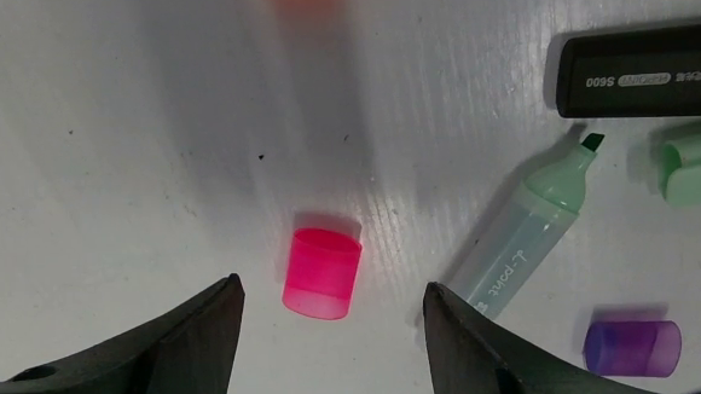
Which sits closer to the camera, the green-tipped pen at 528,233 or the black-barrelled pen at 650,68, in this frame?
the black-barrelled pen
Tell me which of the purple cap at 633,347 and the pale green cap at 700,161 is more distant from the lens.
the purple cap
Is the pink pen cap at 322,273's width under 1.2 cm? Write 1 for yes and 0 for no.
0
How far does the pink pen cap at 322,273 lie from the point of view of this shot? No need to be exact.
around 17 cm
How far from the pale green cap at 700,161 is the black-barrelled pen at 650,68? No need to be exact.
around 4 cm
